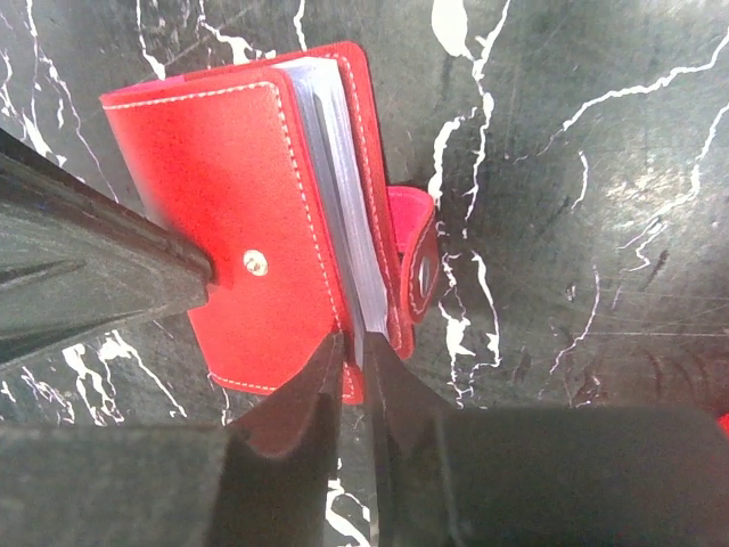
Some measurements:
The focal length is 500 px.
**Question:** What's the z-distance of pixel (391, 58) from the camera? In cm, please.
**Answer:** Roughly 13.1 cm

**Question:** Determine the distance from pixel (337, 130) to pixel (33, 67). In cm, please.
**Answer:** Roughly 11.8 cm

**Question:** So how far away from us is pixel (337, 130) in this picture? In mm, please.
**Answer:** Roughly 133 mm

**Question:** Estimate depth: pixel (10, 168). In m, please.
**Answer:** Roughly 0.120 m

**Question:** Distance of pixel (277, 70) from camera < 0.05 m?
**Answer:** Nope

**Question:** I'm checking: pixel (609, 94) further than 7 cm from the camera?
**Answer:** Yep

